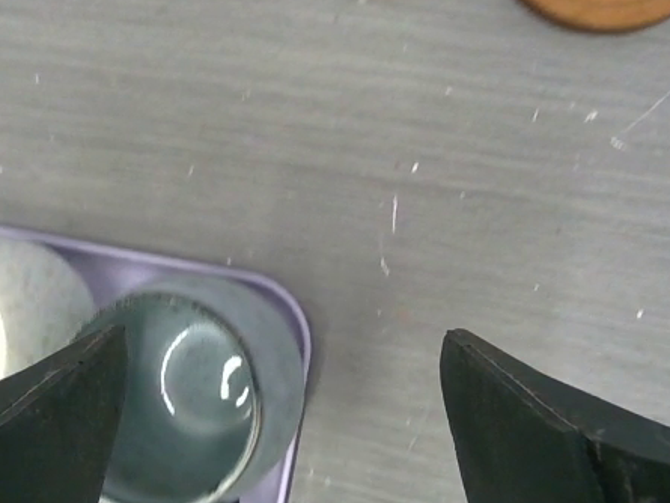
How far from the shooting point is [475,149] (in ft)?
0.965

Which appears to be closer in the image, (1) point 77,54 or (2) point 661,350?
(2) point 661,350

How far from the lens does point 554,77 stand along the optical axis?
0.295 meters

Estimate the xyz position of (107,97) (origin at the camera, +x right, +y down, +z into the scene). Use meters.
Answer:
(-0.121, -0.082, 0.307)

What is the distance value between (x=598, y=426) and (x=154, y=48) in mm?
291

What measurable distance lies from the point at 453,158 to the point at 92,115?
0.189m

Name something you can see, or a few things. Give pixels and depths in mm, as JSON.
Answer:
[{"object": "grey-green cup", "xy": [185, 407], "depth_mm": 283}]

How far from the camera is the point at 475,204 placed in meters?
0.292

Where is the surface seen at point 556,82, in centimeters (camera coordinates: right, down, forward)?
(10.6, -8.1, 29.5)

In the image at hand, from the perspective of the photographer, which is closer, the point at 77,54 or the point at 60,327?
the point at 60,327

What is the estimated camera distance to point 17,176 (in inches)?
12.06

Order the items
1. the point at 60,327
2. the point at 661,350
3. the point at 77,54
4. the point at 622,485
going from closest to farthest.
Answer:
the point at 622,485 < the point at 60,327 < the point at 661,350 < the point at 77,54

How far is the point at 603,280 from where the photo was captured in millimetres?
285

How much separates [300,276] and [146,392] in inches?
3.63

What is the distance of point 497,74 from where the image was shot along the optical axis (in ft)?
0.974

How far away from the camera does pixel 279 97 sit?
30.2 cm

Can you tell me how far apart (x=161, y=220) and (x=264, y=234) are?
0.054m

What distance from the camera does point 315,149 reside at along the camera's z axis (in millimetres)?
298
